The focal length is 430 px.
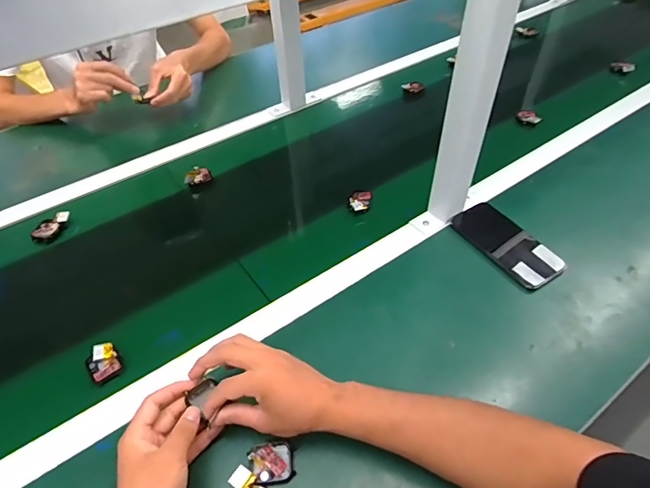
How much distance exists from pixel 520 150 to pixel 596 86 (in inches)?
17.31

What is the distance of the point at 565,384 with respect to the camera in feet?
1.561

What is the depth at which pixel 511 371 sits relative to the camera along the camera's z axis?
1.605 feet

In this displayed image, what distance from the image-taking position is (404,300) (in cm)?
54.2

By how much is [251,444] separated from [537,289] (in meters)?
0.401

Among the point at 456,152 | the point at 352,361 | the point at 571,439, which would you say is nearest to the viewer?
the point at 571,439

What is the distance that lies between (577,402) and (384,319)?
22.5cm

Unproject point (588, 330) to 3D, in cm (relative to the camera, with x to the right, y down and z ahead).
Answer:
(31.9, 10.5, 51.8)

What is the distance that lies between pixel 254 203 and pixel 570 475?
3.347 feet

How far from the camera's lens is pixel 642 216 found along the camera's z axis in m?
0.637

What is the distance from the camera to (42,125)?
88.8 cm

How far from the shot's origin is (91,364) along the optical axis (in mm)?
509

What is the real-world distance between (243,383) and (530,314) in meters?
0.360

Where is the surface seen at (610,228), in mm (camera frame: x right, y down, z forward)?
(436, -24, 651)

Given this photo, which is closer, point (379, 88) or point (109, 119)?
point (379, 88)

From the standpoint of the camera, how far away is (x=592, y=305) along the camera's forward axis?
0.538 meters

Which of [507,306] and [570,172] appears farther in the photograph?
[570,172]

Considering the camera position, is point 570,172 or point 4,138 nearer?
point 570,172

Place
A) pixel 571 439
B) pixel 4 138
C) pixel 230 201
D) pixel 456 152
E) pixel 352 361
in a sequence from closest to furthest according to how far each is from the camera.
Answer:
pixel 571 439 → pixel 352 361 → pixel 456 152 → pixel 4 138 → pixel 230 201

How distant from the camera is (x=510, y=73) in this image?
1338 millimetres

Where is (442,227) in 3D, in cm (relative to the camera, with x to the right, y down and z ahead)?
(17.6, -2.5, 63.9)

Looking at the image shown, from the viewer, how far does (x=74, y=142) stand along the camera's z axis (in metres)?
0.881

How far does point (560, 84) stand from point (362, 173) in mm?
727
